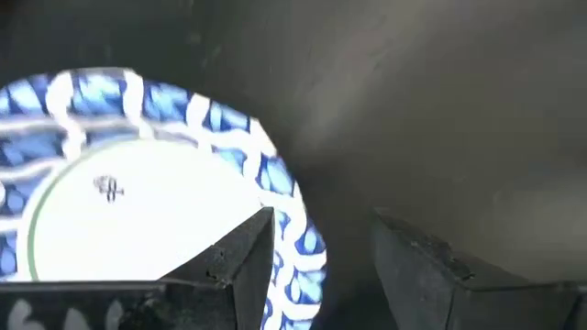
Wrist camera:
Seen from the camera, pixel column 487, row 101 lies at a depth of 7.9 in.
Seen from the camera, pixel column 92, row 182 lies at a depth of 6.3 in.
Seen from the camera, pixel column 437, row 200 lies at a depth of 8.1 in.
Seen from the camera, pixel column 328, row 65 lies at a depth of 7.0 in.
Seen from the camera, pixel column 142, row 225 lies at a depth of 6.7 in.
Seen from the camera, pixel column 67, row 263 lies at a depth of 6.5 in.
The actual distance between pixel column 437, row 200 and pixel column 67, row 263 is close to 9.2 in.
